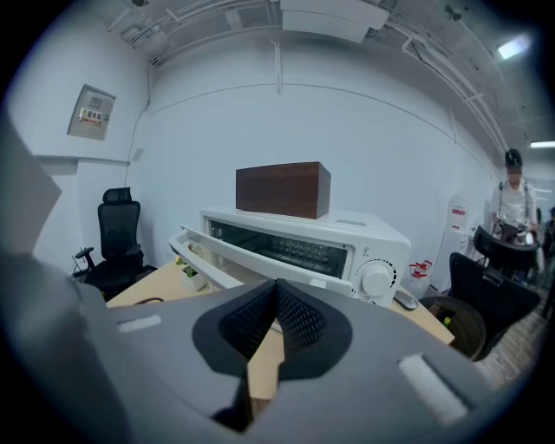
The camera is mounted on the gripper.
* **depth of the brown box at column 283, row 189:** 24 centimeters
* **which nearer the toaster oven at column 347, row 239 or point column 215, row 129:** the toaster oven at column 347, row 239
